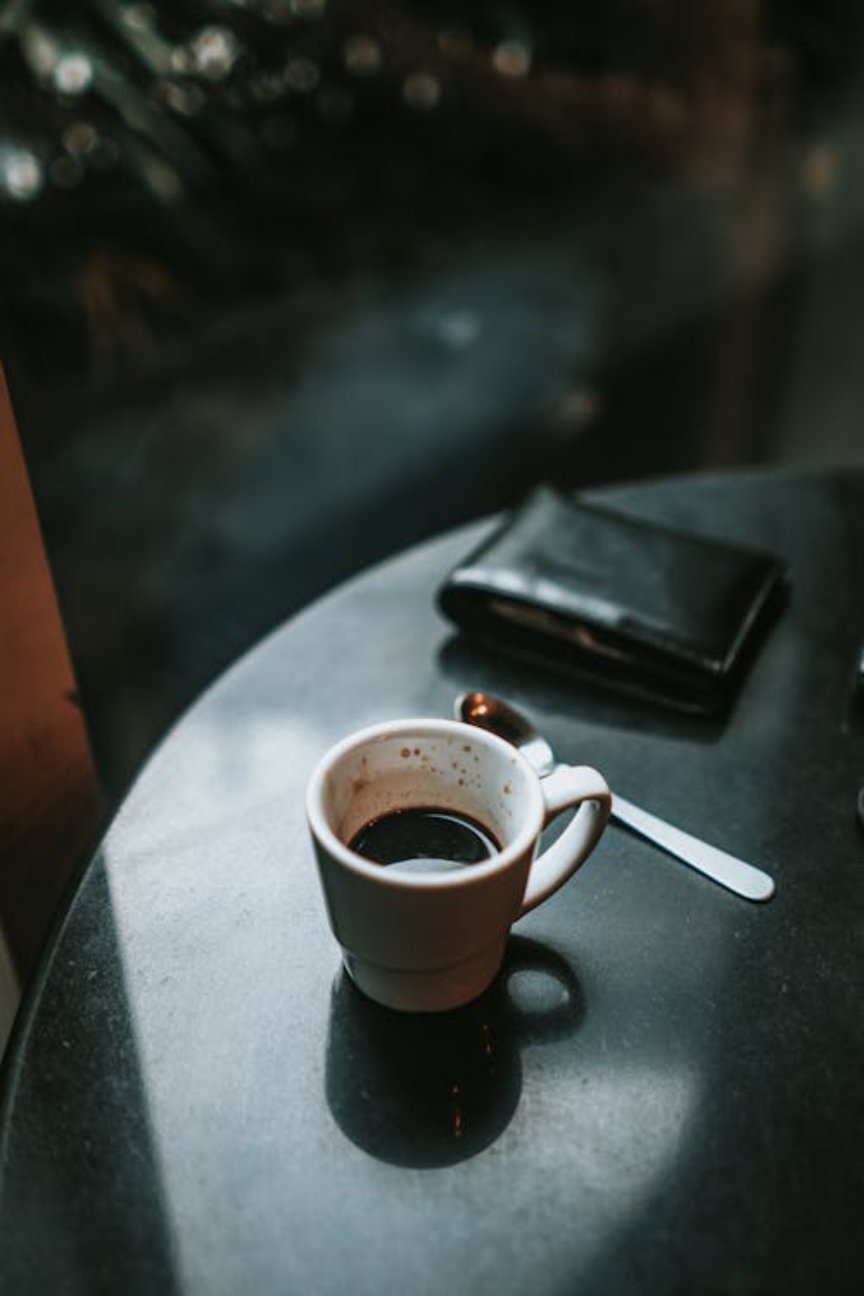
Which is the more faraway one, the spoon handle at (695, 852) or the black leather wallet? the black leather wallet
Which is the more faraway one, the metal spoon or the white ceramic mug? the metal spoon
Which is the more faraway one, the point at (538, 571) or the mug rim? the point at (538, 571)
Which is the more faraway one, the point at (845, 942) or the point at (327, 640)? the point at (327, 640)
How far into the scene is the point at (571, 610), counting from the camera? 20.3 inches
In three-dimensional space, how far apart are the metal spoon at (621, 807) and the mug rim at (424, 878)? 4.4 inches
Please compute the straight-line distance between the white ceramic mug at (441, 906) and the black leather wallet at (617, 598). 7.2 inches
